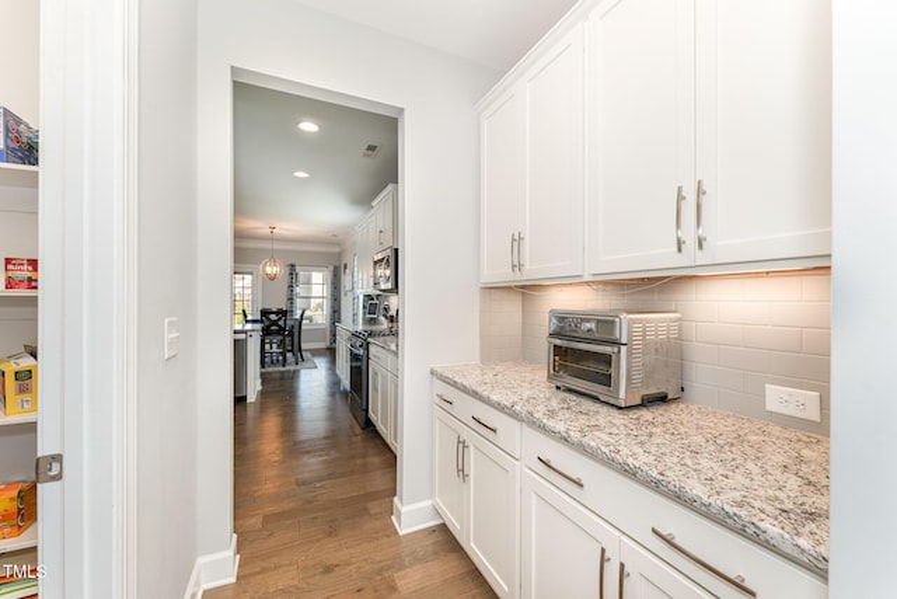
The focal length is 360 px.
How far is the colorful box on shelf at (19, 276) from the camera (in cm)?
103.9
